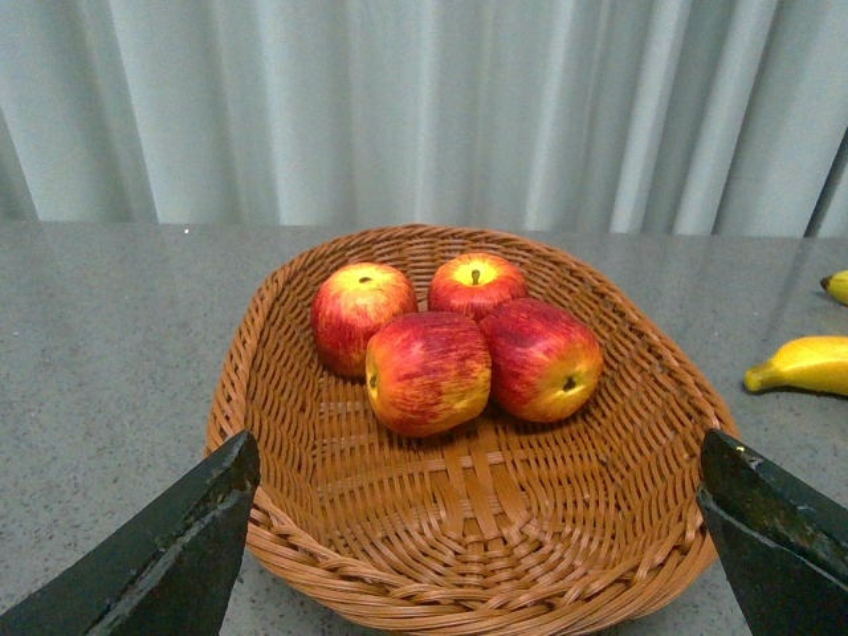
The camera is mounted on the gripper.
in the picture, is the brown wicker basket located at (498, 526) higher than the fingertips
no
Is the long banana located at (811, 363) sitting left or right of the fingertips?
right
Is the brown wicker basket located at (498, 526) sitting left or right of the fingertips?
right
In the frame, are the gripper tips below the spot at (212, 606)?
no
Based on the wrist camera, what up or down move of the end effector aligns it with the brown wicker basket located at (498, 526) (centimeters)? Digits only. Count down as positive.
13.8
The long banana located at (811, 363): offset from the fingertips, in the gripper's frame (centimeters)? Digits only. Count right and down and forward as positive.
(25.8, 13.2, 22.0)
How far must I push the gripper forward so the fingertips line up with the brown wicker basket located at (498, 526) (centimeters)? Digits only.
9.2
